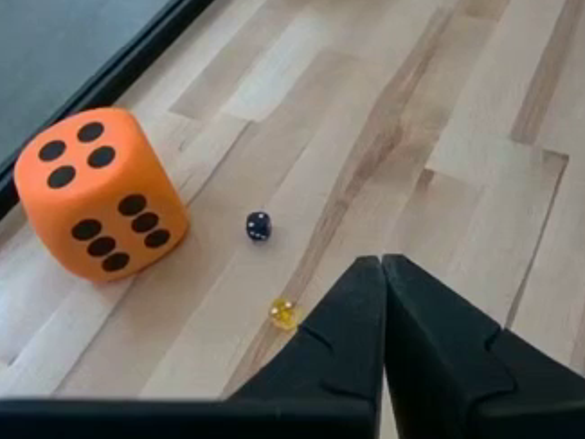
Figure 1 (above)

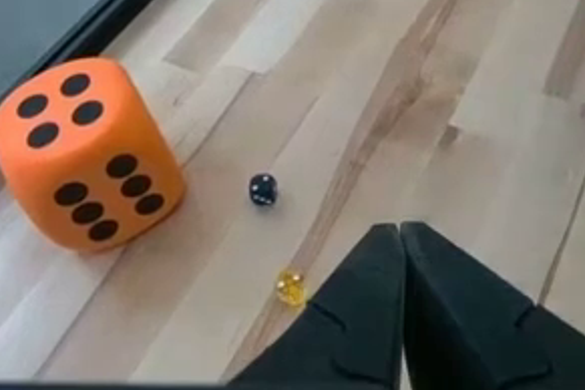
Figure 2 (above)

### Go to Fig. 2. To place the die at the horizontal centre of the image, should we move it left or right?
right

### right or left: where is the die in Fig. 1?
left

